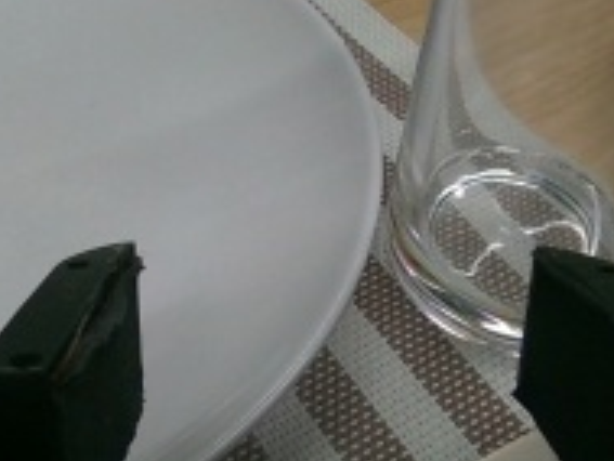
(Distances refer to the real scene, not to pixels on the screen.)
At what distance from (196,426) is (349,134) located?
0.076 m

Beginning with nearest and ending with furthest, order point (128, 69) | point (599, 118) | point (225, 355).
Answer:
point (599, 118)
point (225, 355)
point (128, 69)

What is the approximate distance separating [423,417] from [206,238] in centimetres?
5.8

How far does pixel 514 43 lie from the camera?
10.3cm

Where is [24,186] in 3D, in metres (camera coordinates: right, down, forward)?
(-0.065, -0.010, 0.159)

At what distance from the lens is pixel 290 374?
11.8 centimetres

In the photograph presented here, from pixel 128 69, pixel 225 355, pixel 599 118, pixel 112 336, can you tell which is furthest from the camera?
pixel 128 69

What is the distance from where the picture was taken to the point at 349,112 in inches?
6.51

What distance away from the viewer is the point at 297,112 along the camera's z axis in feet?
0.565

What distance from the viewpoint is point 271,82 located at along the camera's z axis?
0.180m

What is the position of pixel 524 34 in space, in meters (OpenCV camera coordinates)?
(0.030, -0.027, 0.101)

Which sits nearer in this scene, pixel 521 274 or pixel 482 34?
pixel 482 34

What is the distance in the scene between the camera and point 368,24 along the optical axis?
219mm

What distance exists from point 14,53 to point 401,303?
0.403ft

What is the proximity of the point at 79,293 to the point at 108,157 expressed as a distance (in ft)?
0.319

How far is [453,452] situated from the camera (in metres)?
0.132

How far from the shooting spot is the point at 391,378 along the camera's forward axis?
0.141 metres

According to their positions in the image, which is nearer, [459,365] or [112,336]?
[112,336]

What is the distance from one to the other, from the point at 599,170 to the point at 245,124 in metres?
0.090

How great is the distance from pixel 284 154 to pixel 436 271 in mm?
47

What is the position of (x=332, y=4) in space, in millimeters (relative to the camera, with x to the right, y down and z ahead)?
(8, -70, 224)

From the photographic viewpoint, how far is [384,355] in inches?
5.68

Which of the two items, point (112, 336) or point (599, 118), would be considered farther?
point (599, 118)
